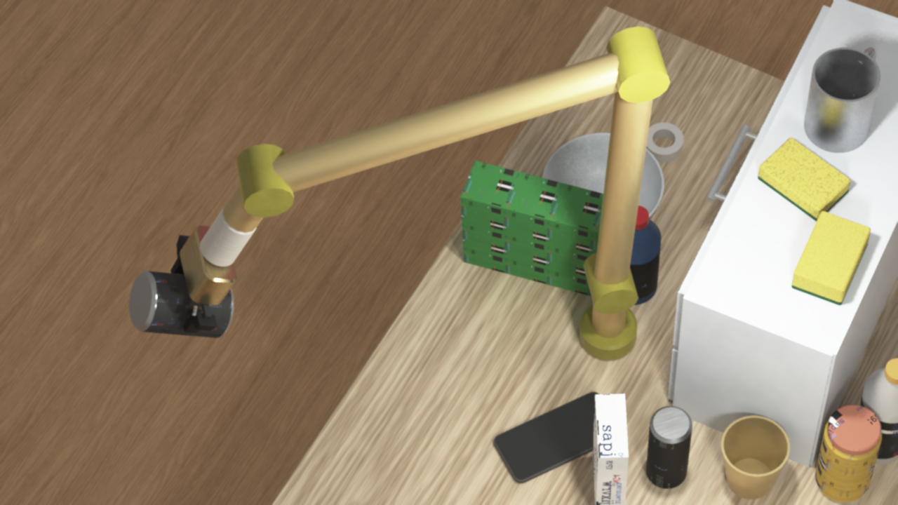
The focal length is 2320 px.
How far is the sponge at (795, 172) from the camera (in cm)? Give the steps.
Actual span ~ 10.2 cm
Edge pixels: (771, 155), (836, 202)
Span in pixels = sqrt((836 - 771)**2 + (202 - 155)**2) = 80 px
Distance = focal length * actual span / span in pixels = 2320 * 10.2 / 80 = 295.8 cm
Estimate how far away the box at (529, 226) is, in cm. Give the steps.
Actual span ~ 18.7 cm
Edge pixels: (461, 209), (597, 244)
Span in pixels = sqrt((597 - 461)**2 + (244 - 209)**2) = 140 px
Distance = focal length * actual span / span in pixels = 2320 * 18.7 / 140 = 309.9 cm
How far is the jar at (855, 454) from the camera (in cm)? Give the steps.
Actual span ~ 6.9 cm
Edge pixels: (820, 447), (875, 459)
Span in pixels = sqrt((875 - 820)**2 + (459 - 447)**2) = 56 px
Distance = focal length * actual span / span in pixels = 2320 * 6.9 / 56 = 285.9 cm
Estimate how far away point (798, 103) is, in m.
2.946
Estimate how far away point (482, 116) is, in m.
2.608
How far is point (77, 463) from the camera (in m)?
3.974
